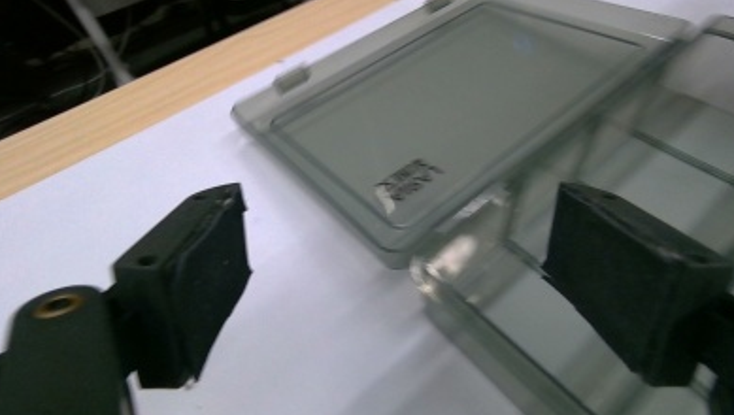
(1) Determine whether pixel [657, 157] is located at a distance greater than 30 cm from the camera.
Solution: no
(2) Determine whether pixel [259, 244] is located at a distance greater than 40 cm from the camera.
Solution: no
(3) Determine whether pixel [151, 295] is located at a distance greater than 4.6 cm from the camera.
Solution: yes
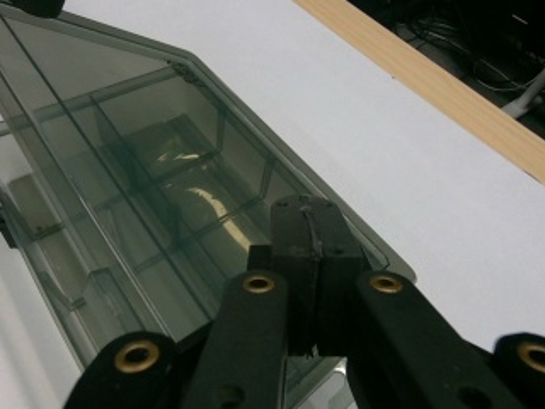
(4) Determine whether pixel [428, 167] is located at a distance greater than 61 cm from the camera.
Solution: no
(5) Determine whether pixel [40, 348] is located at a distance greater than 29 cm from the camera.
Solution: no
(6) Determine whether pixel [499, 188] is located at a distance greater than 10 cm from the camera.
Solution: yes
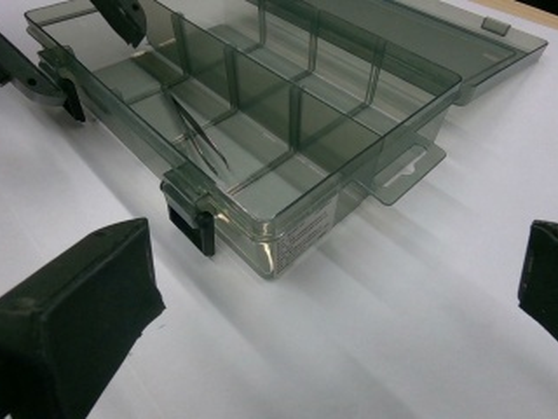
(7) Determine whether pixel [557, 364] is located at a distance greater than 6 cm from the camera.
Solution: yes
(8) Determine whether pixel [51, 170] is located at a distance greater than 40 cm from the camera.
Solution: no
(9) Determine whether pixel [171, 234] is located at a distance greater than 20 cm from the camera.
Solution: no
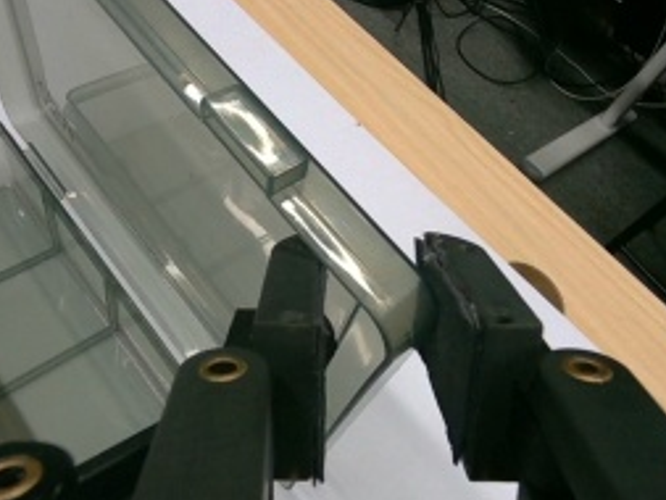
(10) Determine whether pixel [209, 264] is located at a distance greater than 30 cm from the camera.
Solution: no
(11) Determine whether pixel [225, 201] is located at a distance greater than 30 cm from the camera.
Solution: no
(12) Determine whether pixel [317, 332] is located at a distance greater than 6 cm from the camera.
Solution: yes
